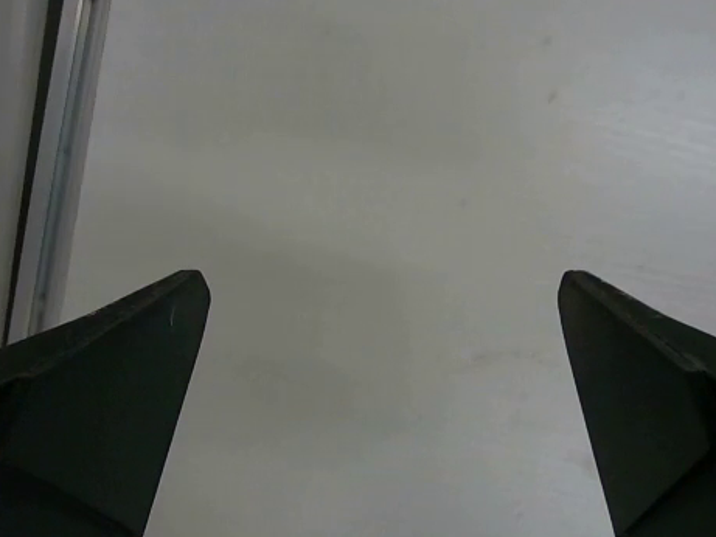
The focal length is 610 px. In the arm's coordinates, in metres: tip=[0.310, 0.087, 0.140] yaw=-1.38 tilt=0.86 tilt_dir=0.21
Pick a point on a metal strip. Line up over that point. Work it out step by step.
Metal strip: pixel (44, 256)
Spot straight below the gripper: (397, 248)
Offset right in the image: about -0.171 m
Offset up in the image: about -0.005 m
Image right, in the arm's axes = (cos(yaw), sin(yaw)) = (cos(-1.38), sin(-1.38)) = (0.190, -0.982)
Image up, in the arm's axes = (-sin(yaw), cos(yaw)) = (0.982, 0.190)
Move = offset right * image right + offset up * image up = -0.171 * (0.190, -0.982) + (-0.005) * (0.982, 0.190) = (-0.037, 0.167) m
Target = tip + move = (0.310, 0.087) + (-0.037, 0.167) = (0.273, 0.254) m
Length of the move = sqrt((-0.037)^2 + 0.167^2) = 0.171 m
Already lined up (within 0.02 m)? 0.171 >= 0.02, so no
